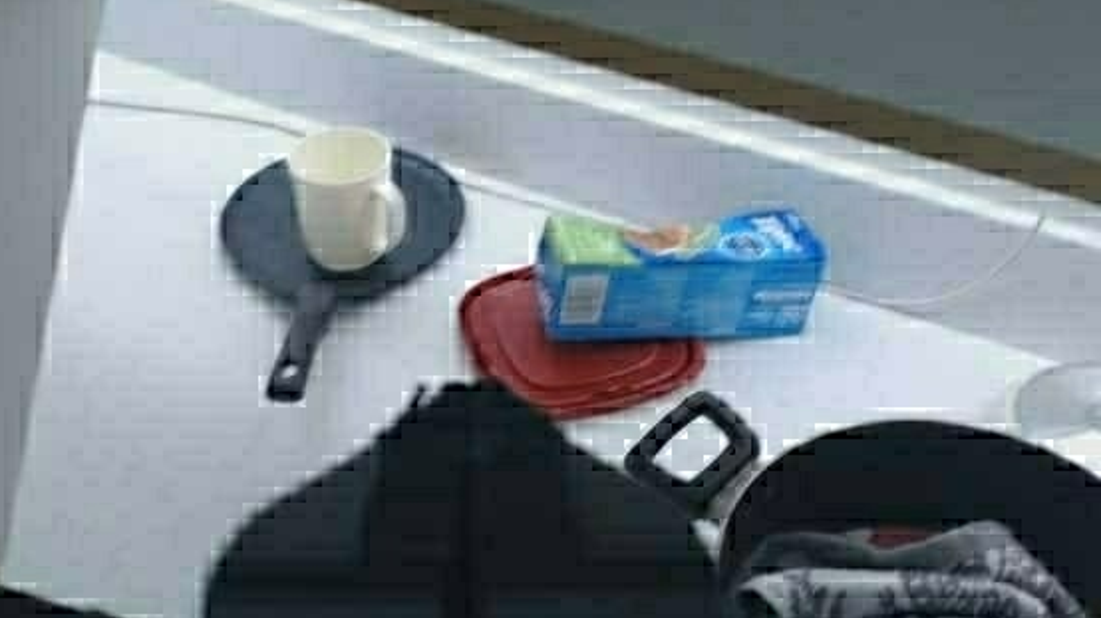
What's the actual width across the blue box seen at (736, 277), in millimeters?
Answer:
72
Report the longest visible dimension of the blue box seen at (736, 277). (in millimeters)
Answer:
184
